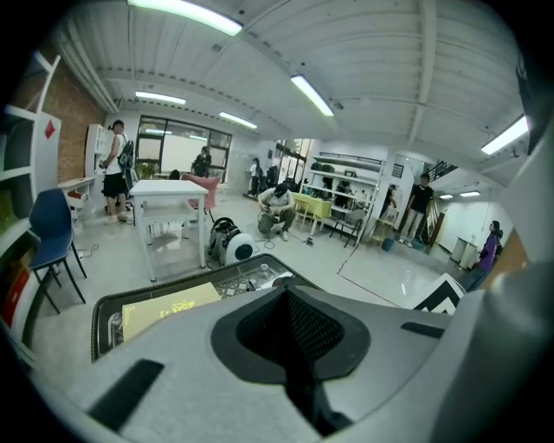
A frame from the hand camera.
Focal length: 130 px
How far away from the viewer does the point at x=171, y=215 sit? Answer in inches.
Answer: 34.2
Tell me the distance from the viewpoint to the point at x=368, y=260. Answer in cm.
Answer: 206.1
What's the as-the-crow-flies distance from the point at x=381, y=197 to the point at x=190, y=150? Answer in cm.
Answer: 608.6
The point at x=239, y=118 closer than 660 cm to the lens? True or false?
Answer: true
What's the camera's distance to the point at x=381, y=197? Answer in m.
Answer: 2.740
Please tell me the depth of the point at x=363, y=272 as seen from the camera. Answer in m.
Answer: 1.683
